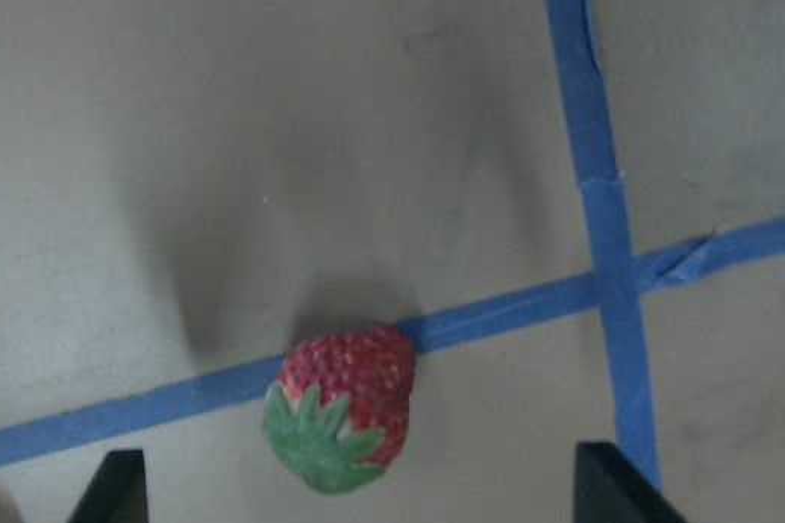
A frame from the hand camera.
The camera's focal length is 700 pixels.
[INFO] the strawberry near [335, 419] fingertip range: 2.5cm
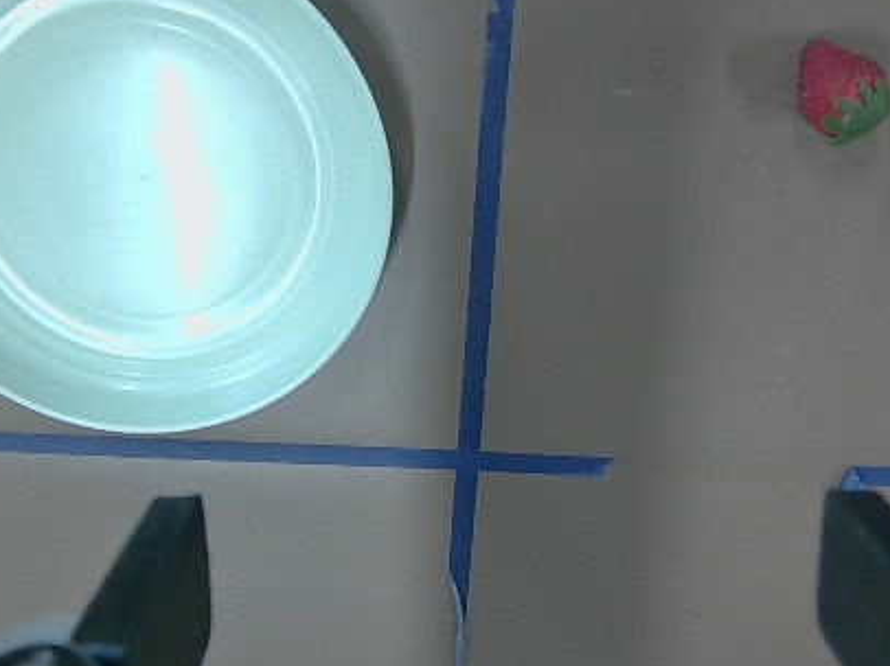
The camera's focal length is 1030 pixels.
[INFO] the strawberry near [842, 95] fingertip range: 26.5cm
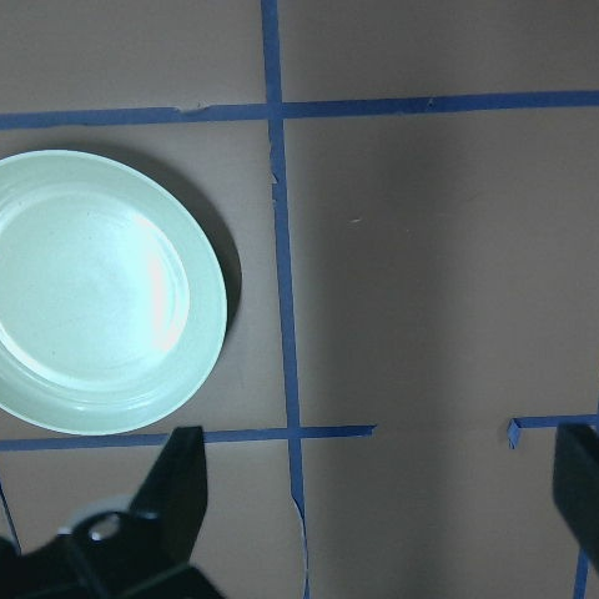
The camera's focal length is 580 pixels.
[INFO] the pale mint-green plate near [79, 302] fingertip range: 31.4cm
